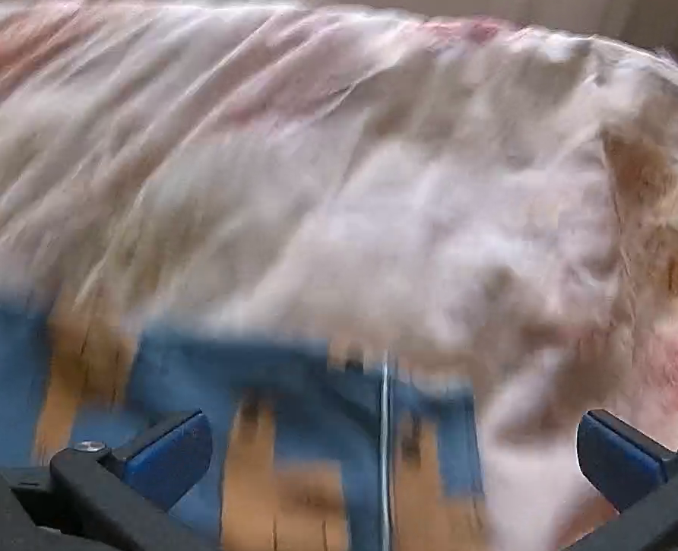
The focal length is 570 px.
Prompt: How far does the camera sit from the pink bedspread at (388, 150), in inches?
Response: Around 12.8 inches.

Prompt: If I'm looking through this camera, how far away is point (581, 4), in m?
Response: Around 1.245 meters.

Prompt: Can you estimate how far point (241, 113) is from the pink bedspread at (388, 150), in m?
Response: Around 0.091 meters.

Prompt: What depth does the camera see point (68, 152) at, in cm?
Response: Around 31.2 centimeters.

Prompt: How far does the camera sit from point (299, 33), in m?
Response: Around 0.394 meters.

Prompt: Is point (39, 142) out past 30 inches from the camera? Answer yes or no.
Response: No.

